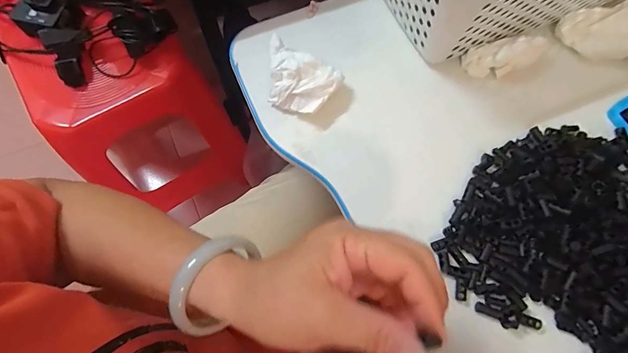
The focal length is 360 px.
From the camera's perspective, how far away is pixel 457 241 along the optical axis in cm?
32.7

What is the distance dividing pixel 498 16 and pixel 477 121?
10.0 cm

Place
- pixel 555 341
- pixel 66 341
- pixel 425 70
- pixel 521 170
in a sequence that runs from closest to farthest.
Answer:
pixel 66 341, pixel 555 341, pixel 521 170, pixel 425 70

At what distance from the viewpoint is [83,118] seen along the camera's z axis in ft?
1.928

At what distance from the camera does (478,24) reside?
0.343 meters

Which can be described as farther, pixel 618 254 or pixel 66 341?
pixel 618 254

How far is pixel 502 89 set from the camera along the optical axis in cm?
39.3

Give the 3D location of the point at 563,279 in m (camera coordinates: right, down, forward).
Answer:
(0.216, 0.089, 0.316)

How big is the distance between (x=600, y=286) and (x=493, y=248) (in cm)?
8.8

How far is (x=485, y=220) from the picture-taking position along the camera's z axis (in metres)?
0.329

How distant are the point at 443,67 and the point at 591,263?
0.231 m

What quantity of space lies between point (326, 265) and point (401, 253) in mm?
40

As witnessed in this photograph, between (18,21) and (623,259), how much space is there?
87.7 cm

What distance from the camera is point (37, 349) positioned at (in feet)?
0.673

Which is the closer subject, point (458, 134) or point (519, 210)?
point (519, 210)

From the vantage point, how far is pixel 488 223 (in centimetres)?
32.9

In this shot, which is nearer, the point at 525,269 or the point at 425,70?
the point at 525,269

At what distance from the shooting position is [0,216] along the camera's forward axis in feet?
0.791

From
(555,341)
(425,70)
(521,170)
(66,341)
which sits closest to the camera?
(66,341)

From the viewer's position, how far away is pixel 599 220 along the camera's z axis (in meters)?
0.324

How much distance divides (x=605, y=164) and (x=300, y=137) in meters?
0.290

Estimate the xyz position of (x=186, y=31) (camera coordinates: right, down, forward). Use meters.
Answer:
(-0.433, -0.493, 1.230)

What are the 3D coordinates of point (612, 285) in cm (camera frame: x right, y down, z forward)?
(25.2, 9.2, 31.0)
